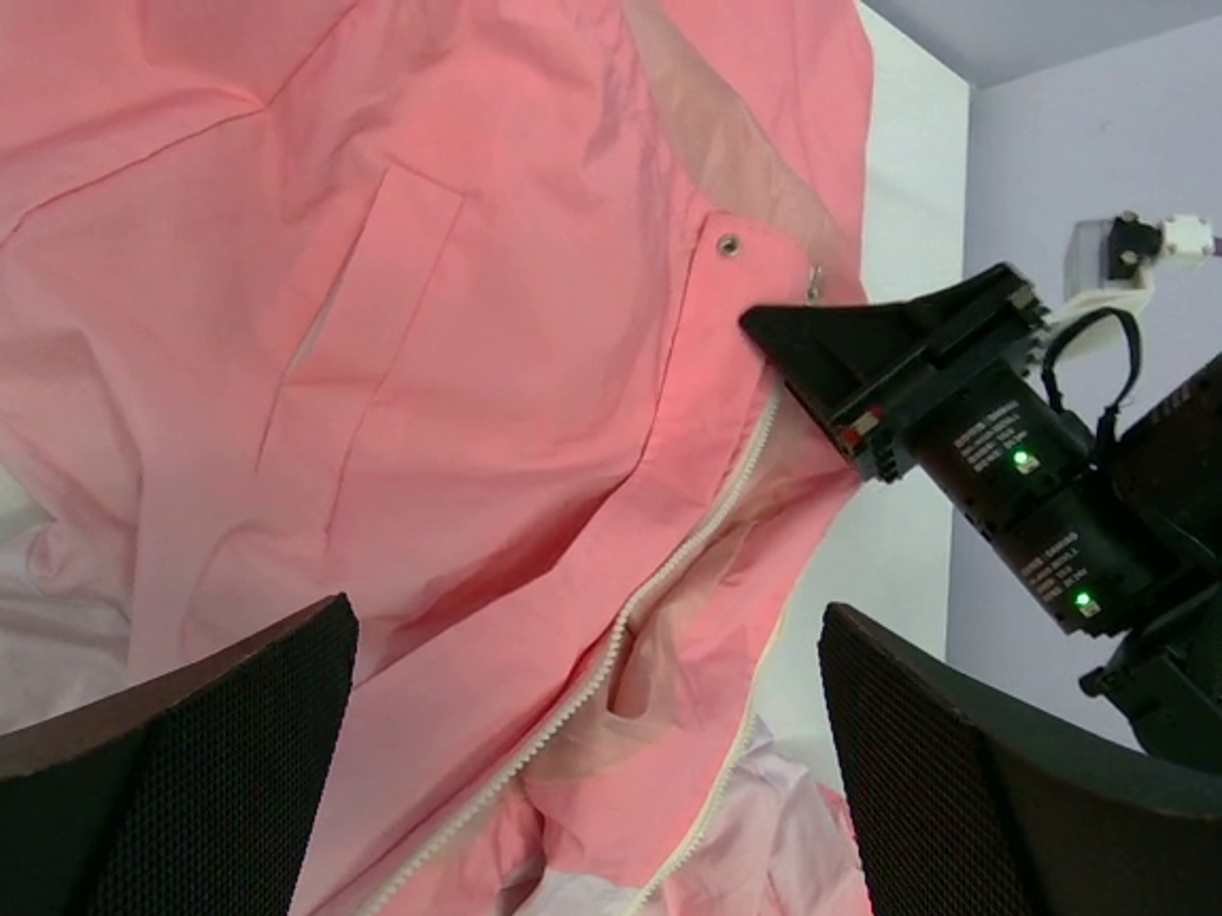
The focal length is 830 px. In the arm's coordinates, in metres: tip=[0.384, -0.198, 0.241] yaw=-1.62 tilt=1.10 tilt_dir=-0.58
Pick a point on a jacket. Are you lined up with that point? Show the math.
Jacket: at (366, 319)
Where the gripper would land if lowered straight down: (249, 564)
Gap right in the image ≈ 0.052 m
Gap up in the image ≈ 0.090 m
Image right, in the arm's axes = (cos(yaw), sin(yaw)) = (cos(-1.62), sin(-1.62)) = (-0.049, -0.999)
Image up, in the arm's axes = (-sin(yaw), cos(yaw)) = (0.999, -0.049)
Move = gap right × image right + gap up × image up = 0.052 × (-0.049, -0.999) + 0.090 × (0.999, -0.049) = (0.087, -0.056) m
New position = tip + move = (0.384, -0.198) + (0.087, -0.056) = (0.471, -0.254) m
Length of the move = √(0.087² + (-0.056)²) = 0.103 m
Lined up (within 0.02 m)? 0.103 ≥ 0.02, so no
